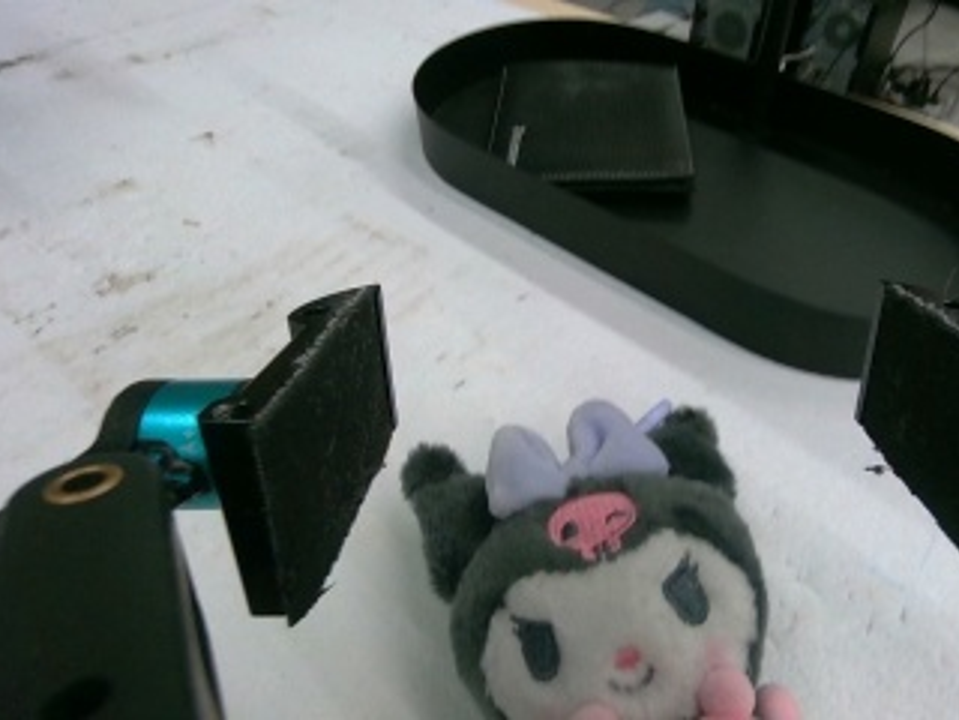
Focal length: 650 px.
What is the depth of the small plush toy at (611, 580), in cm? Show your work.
Physical size ~ 6.3 cm
Edge pixels: (454, 622), (750, 545)
Size in the image = sqrt((750 - 454)**2 + (622 - 545)**2) = 306 px
Distance = focal length * physical size / size in the image = 650 * 6.3 / 306 = 13.4 cm
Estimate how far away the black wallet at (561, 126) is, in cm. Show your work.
Physical size ~ 9.4 cm
Edge pixels: (492, 126), (684, 126)
Size in the image = 684 - 492 = 192 px
Distance = focal length * physical size / size in the image = 650 * 9.4 / 192 = 31.8 cm
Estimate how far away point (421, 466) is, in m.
0.17
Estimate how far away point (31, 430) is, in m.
0.21
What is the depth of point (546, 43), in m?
0.38
